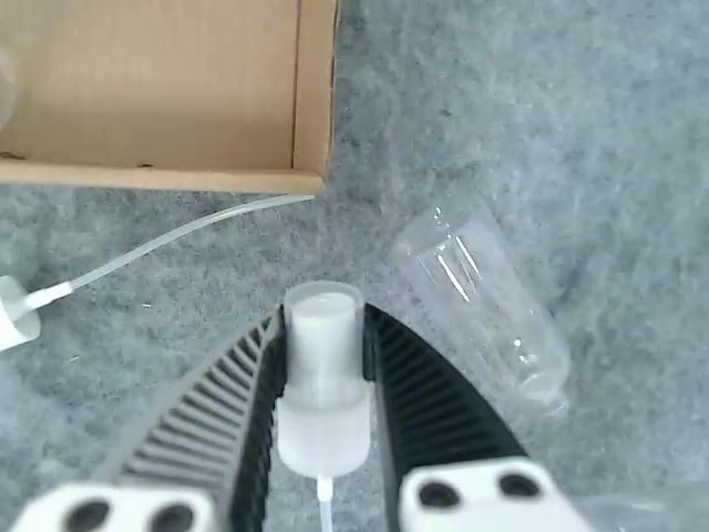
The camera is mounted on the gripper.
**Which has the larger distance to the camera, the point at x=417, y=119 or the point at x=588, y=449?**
the point at x=588, y=449

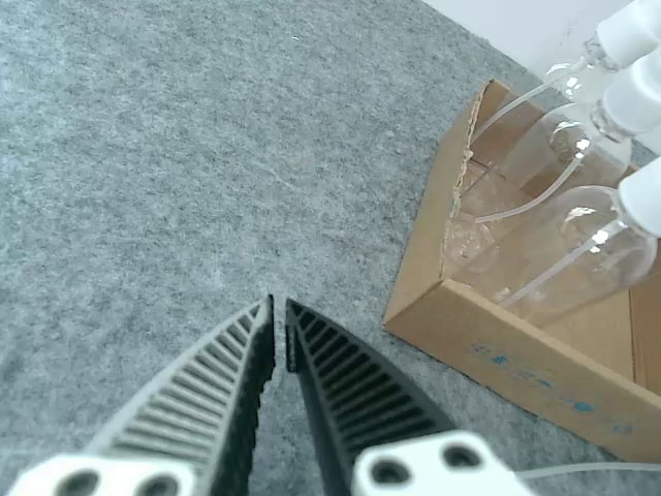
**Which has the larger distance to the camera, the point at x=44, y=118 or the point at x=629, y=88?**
the point at x=44, y=118

